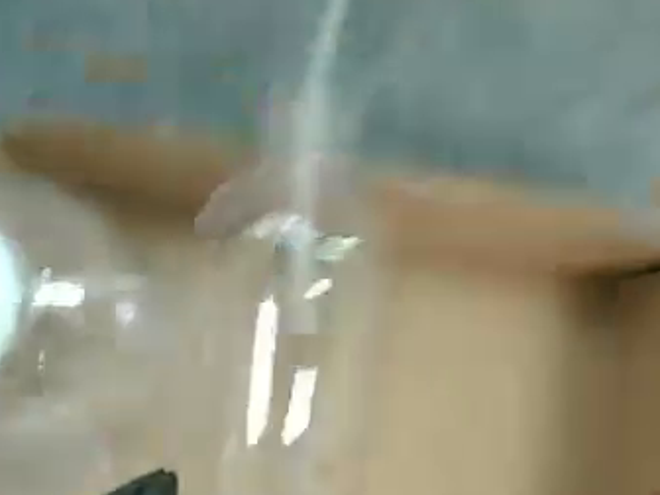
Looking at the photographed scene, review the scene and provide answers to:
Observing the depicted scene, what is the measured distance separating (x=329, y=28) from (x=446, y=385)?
0.093 m

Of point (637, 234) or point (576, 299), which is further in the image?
point (576, 299)

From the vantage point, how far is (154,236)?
210mm

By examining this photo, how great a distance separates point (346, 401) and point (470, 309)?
0.121 feet

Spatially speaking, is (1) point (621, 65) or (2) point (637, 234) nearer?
(2) point (637, 234)

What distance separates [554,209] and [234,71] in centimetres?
8.8

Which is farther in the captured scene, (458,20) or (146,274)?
(458,20)

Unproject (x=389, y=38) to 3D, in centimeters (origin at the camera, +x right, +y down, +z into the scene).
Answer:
(1.5, -5.1, 22.8)

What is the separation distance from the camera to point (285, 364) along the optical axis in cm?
20.9

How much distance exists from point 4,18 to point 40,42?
0.036 ft

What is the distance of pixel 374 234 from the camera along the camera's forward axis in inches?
8.44

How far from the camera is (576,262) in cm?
21.0

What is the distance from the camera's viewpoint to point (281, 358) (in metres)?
0.209

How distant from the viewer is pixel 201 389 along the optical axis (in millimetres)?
207

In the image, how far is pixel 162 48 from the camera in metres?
0.225

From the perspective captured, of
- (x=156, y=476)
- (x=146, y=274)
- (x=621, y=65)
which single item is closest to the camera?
(x=156, y=476)

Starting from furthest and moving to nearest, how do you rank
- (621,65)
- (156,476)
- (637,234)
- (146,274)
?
1. (621,65)
2. (146,274)
3. (637,234)
4. (156,476)

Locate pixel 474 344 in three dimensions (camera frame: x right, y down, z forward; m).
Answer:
(0.034, 0.023, 0.212)

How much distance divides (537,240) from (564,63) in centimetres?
5.1

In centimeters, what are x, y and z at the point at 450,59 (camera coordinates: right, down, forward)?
(2.9, -4.6, 22.7)

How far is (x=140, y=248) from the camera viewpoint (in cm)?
20.9

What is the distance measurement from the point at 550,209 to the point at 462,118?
49mm

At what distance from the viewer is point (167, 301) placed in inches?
8.19
